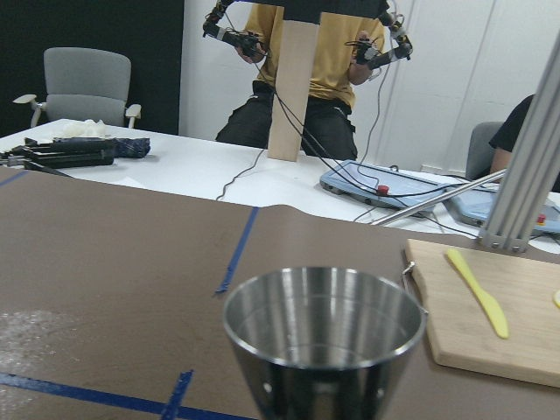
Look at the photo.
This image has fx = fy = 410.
<question>Depth-wise, which is further back, the spot at pixel x=512, y=51 or the spot at pixel x=72, y=304?</question>
<answer>the spot at pixel x=512, y=51</answer>
<question>How much is the distance from the spot at pixel x=510, y=276 to the spot at pixel x=512, y=51?</question>
<answer>221.3 cm</answer>
<question>Guess how far the spot at pixel x=435, y=87 is from the lens.</question>
<answer>236.9 cm</answer>
<question>Can you tell how far the spot at pixel x=249, y=192 is from the camera?</question>
<answer>100.1 cm</answer>
<question>What depth would a depth sensor at the camera report for the spot at pixel x=510, y=276?</question>
<answer>53.6 cm</answer>
<question>What's the distance from my viewpoint to the spot at pixel x=433, y=260?</question>
<answer>55.1 cm</answer>
<question>Is the gap between the camera and the spot at pixel x=423, y=86 smaller than 180 cm? Answer yes or no.</question>
<answer>no</answer>
